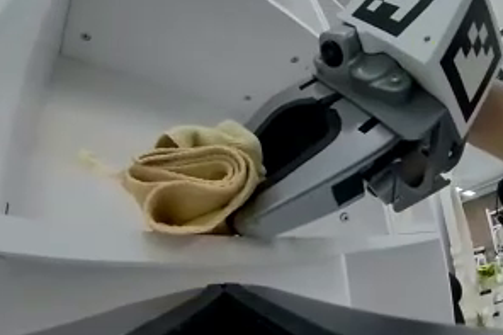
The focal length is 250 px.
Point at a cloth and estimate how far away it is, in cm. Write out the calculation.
Location: (194, 177)
Endpoints: (124, 187), (262, 172)
Size in pixels = √((262 - 124)² + (187 - 172)²) = 139 px
Actual size ≈ 7.3 cm
Depth = focal length × actual size / size in pixels = 250 × 7.3 / 139 = 13.1 cm
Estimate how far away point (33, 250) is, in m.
0.087
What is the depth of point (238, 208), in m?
0.142
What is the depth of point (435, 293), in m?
0.392
